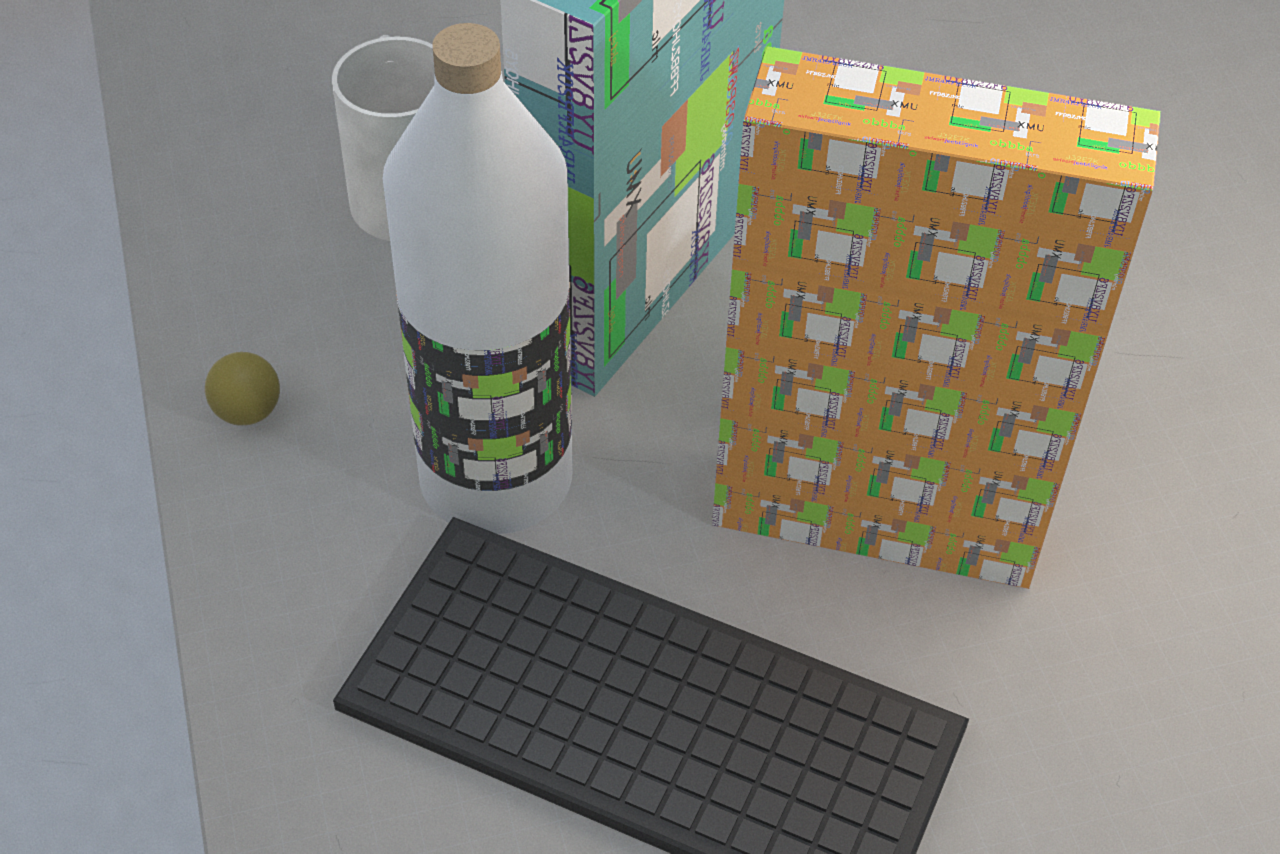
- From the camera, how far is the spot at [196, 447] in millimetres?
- It's 1094 mm away.
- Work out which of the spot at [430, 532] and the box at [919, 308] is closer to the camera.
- The box at [919, 308] is nearer.
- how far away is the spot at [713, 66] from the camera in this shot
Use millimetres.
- About 1058 mm.
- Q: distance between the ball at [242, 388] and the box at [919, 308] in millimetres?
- 401 mm or so.
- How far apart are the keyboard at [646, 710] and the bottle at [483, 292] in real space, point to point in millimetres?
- Roughly 232 mm in a straight line.
